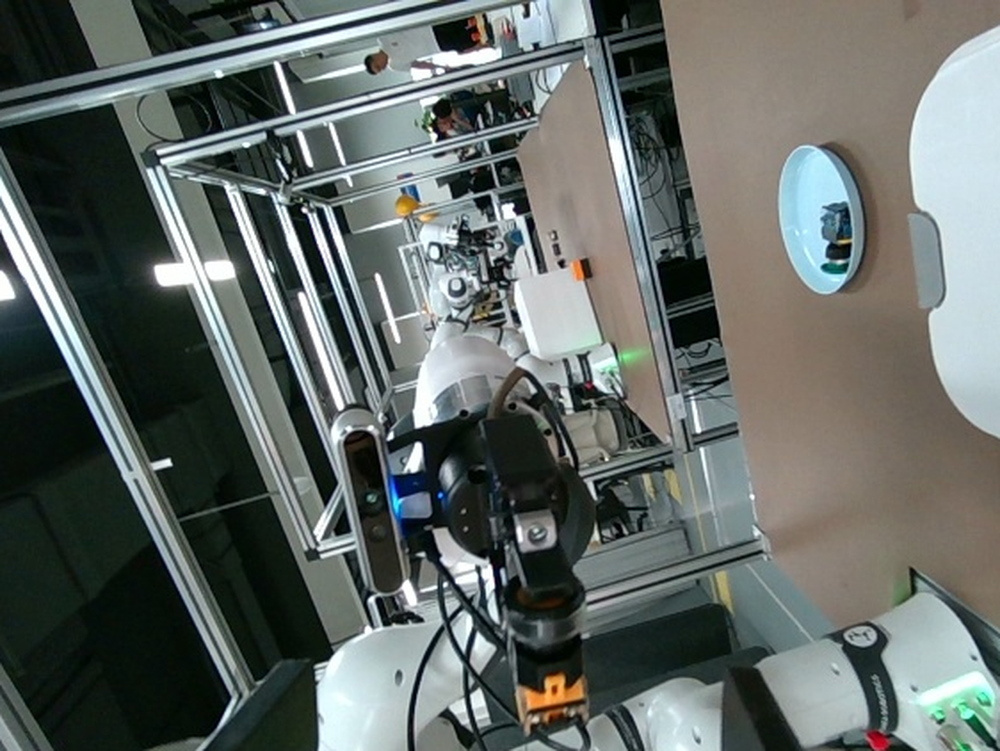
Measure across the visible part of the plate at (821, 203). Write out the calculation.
Real size ≈ 18.0 cm
Edge pixels: (822, 148), (822, 294)
Size in the image = 294 - 148 = 146 px
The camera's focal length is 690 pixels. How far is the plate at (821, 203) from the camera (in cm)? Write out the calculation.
Distance = focal length · real size / size in the image = 690 · 18.0 / 146 = 85.1 cm
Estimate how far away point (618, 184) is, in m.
1.914
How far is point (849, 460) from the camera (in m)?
0.995
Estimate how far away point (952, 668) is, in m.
0.781
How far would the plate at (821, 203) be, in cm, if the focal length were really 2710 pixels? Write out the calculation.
Distance = focal length · real size / size in the image = 2710 · 18.0 / 146 = 334.1 cm
